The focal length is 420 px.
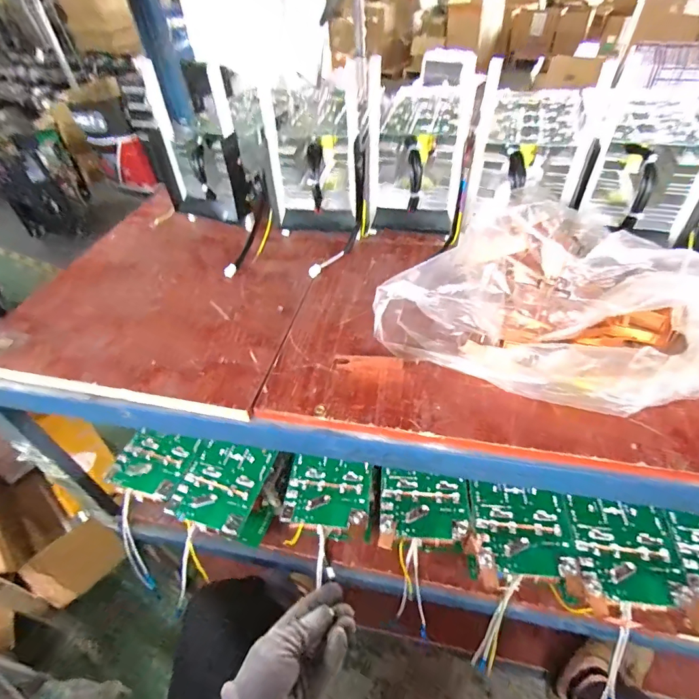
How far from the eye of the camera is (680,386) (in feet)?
1.14

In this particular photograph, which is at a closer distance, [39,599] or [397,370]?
[397,370]

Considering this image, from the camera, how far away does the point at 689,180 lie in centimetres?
46.2

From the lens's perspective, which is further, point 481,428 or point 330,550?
point 330,550

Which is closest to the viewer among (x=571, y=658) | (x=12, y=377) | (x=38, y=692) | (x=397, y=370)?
(x=397, y=370)

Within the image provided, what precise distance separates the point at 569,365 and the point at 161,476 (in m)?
0.60

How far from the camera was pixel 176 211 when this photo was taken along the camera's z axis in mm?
682

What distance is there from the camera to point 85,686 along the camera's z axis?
3.396 feet

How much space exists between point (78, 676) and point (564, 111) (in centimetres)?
158.6

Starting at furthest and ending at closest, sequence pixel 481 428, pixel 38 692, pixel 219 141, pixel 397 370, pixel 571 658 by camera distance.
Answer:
pixel 38 692 > pixel 571 658 > pixel 219 141 > pixel 397 370 > pixel 481 428

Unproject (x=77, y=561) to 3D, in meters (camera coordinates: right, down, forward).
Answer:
(-0.739, 0.575, 1.131)

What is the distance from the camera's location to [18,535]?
1373mm

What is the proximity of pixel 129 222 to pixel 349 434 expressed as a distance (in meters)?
0.53

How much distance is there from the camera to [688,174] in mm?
458

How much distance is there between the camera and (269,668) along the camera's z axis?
401mm

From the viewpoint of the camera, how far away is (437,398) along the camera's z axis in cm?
40.2

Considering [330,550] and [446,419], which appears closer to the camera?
[446,419]

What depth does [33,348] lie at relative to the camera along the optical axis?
498 millimetres

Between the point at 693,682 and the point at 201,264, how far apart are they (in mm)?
1294

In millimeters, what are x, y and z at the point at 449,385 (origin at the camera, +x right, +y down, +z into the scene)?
(99, 36, 411)

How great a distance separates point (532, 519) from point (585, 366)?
0.30m

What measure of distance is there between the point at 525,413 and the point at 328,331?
0.23 m

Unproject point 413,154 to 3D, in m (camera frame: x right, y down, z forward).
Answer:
(0.084, -0.258, 0.551)
